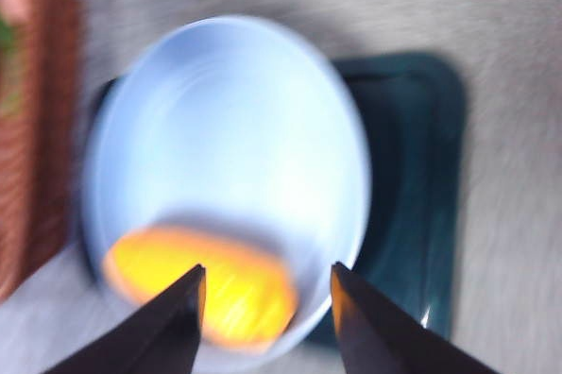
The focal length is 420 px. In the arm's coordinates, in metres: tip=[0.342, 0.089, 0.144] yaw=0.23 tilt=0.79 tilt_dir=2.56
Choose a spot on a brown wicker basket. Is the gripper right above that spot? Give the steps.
Brown wicker basket: at (15, 171)
Going straight down, the gripper lands at: (395, 266)
Gap right in the picture ≈ -0.240 m
Gap up in the picture ≈ 0.059 m
Picture right, in the arm's axes = (cos(yaw), sin(yaw)) = (cos(0.23), sin(0.23)) = (0.974, 0.228)
Picture up, in the arm's axes = (-sin(yaw), cos(yaw)) = (-0.228, 0.974)
Move = gap right · picture right + gap up · picture up = -0.240 · (0.974, 0.228) + 0.059 · (-0.228, 0.974) = (-0.247, 0.003) m
New position = tip + move = (0.342, 0.089) + (-0.247, 0.003) = (0.095, 0.092) m
Length of the move = √((-0.247)² + 0.003²) = 0.247 m
Lined up (within 0.02 m)? 0.247 ≥ 0.02, so no
